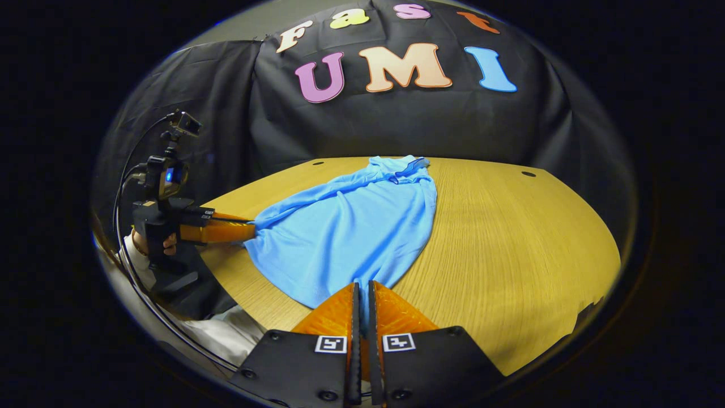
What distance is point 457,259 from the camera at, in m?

About 0.183 meters.

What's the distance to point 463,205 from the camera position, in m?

About 0.289 meters.

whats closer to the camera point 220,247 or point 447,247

Point 447,247.

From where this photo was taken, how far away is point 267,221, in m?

About 0.300 meters.

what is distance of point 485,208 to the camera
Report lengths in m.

About 0.266 meters.

